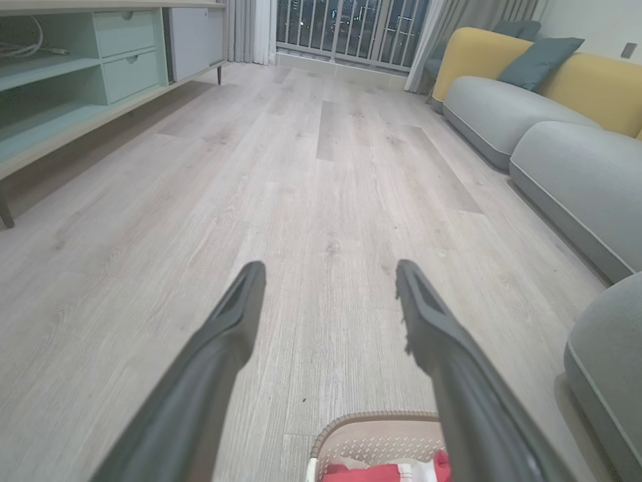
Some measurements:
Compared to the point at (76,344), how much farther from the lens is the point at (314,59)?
around 285.0 cm
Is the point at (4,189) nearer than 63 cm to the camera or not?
no
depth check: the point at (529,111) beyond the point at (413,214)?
yes
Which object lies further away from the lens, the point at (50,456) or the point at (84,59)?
the point at (84,59)
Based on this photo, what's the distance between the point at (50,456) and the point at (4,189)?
around 93.9 cm
